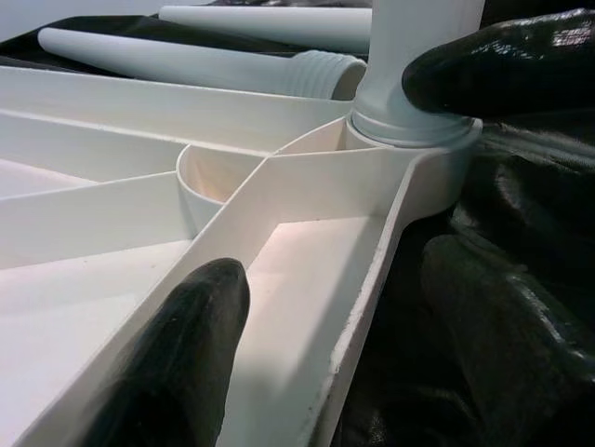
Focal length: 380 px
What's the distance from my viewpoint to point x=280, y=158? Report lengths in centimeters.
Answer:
I'd estimate 19.7 cm.
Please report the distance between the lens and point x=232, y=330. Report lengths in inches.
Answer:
Looks like 3.4 in.
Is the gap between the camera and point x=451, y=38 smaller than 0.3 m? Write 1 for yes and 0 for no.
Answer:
1
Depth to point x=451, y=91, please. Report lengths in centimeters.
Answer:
I'd say 13.2 cm.
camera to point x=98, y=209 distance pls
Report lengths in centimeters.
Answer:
The camera is 17.3 cm from point x=98, y=209.
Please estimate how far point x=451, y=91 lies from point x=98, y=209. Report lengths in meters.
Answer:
About 0.157 m, straight-line.
